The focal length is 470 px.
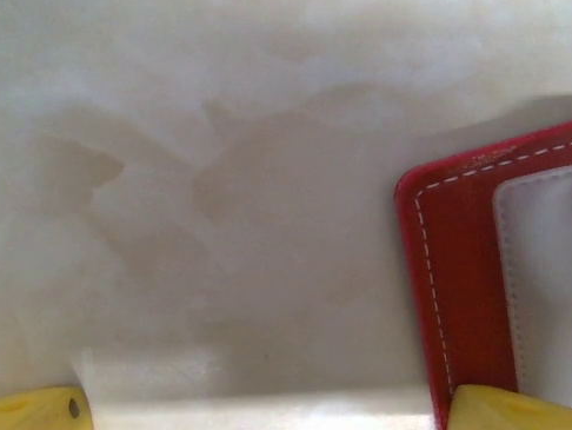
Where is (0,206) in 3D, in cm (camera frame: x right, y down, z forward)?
(-4.8, -0.1, 7.5)

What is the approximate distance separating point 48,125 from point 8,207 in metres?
0.02

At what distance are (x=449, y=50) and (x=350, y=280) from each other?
1.65 inches

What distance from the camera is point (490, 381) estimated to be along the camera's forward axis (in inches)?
3.62

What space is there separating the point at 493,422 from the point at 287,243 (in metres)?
0.05

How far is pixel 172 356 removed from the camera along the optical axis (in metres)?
0.09

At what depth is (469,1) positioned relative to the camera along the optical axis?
0.07m

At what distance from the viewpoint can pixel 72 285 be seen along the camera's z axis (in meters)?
0.08

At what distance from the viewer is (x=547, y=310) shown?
8.7cm

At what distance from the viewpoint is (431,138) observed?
7.9 cm

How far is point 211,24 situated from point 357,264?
47 millimetres

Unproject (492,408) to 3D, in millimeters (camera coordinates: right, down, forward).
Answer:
(35, 33, 80)

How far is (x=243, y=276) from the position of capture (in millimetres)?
83

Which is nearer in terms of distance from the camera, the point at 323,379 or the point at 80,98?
the point at 80,98

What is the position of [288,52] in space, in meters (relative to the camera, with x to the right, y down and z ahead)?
(0.000, -0.025, 0.072)

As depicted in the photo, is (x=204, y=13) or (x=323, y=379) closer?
(x=204, y=13)

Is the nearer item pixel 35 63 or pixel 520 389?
pixel 35 63

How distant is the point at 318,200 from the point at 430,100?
0.080ft

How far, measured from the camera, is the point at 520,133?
8.0 cm

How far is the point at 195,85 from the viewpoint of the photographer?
0.07 metres

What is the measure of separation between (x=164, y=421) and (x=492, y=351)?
2.63 inches
